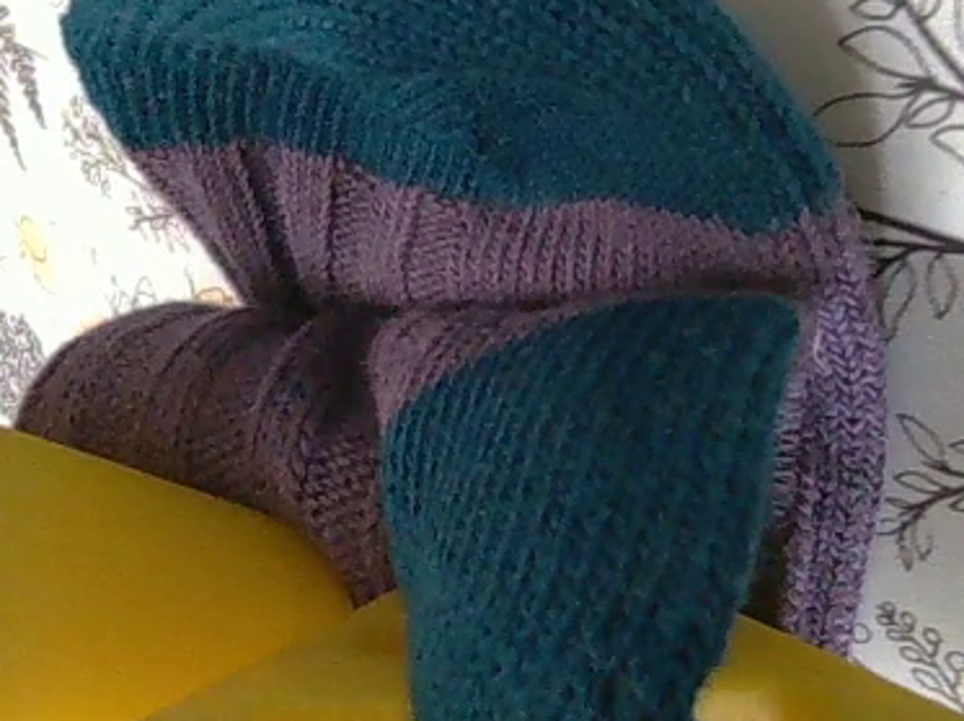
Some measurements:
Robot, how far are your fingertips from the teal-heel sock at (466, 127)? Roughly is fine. approximately 2 inches
